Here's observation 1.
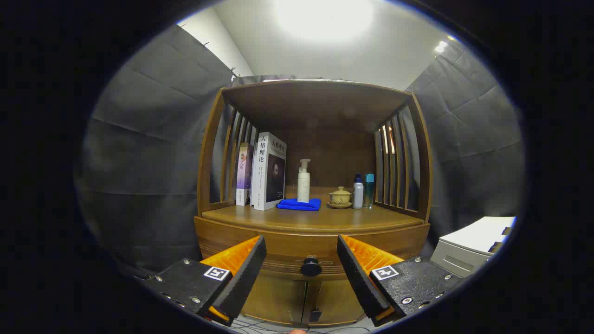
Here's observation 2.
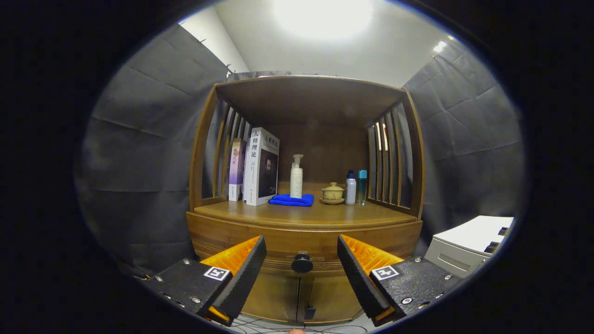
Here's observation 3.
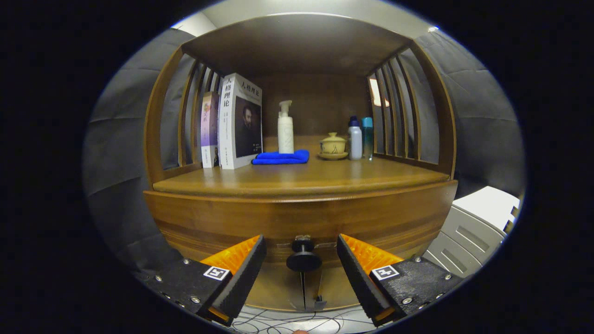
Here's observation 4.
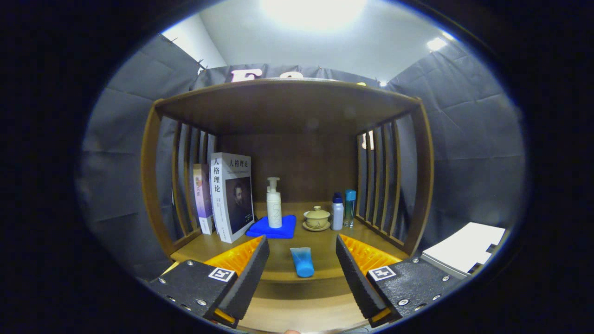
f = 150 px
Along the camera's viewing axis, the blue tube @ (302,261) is 24 cm out.
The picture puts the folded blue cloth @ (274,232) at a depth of 39 cm.
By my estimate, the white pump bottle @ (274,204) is 44 cm from the camera.
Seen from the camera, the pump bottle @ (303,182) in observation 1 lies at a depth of 53 cm.
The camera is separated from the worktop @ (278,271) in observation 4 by 23 cm.
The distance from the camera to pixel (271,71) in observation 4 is 111 cm.
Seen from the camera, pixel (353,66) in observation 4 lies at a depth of 119 cm.
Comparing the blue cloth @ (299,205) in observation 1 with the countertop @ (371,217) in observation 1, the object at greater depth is the blue cloth.
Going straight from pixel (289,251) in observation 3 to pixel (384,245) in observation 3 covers 13 cm.
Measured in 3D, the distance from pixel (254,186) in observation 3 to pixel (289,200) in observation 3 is 5 cm.
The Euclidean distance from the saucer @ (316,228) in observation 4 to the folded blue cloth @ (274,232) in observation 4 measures 13 cm.
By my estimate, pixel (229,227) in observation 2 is 26 cm from the camera.
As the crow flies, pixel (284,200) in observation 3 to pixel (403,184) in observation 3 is 16 cm.
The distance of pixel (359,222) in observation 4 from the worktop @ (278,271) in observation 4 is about 35 cm.
